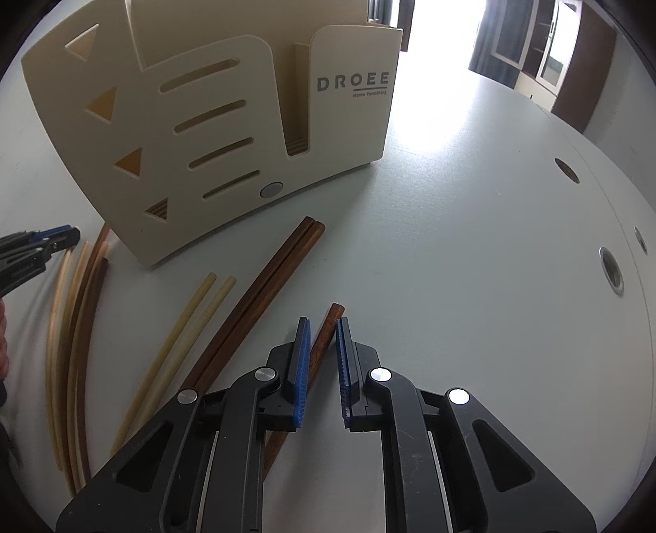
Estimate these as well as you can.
Which has more distance from the camera: pixel (526, 167) or pixel (424, 329)? Pixel (526, 167).
What distance separates pixel (310, 442) from the camera in centimeters? 10.2 centimeters.
please estimate depth for pixel (126, 310)
(in centimeters) 13.3 centimeters.
